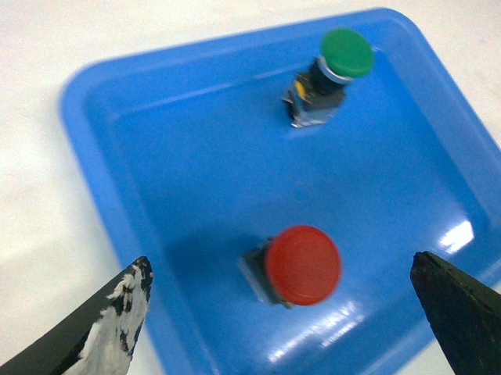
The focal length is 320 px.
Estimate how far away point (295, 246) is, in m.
0.15
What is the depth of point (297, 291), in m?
0.15
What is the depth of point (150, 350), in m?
0.19
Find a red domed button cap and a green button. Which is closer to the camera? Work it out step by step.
Red domed button cap: pixel (303, 259), depth ≈ 15.4 cm
Green button: pixel (347, 51), depth ≈ 20.5 cm
Compare the depths: 15.4 < 20.5
Closer: red domed button cap
